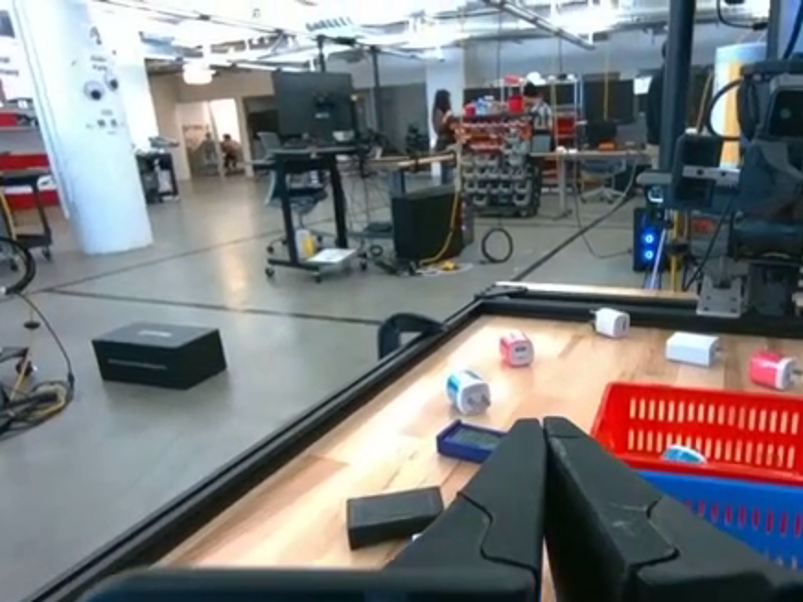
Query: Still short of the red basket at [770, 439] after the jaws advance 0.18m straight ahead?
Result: Yes
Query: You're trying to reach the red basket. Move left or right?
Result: Right
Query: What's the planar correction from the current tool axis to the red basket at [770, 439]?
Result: Right 0.194m / down 0.161m
